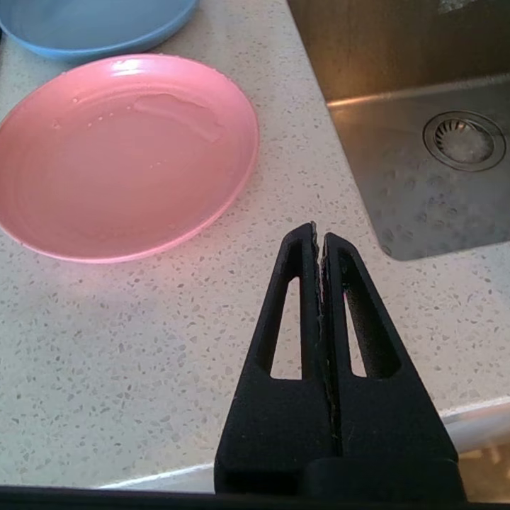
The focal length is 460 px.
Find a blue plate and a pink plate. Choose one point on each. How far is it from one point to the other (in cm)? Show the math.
Blue plate: at (78, 30), depth ≈ 45.0 cm
Pink plate: at (118, 161), depth ≈ 36.6 cm
Offset in the image plane ≈ 16.4 cm
Depth offset = 45.0 - 36.6 = 8.4 cm
Straight-line distance = √(offset in the image plane² + depth offset²) = √(16.4² + 8.4²) = 18.4 cm
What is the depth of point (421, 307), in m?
0.29
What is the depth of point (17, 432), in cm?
25.9
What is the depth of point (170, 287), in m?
0.30
